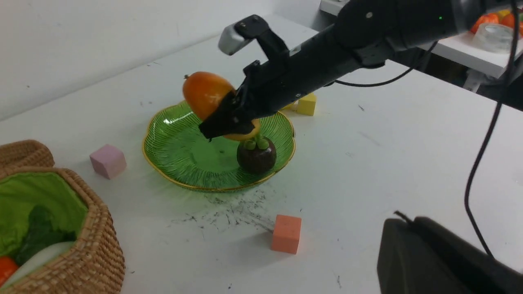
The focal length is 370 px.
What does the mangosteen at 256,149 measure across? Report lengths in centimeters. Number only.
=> 6.1
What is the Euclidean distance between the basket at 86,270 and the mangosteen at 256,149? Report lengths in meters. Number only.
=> 0.280
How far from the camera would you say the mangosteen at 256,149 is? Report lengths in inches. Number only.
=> 21.8
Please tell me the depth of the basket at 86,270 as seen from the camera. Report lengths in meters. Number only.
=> 0.359
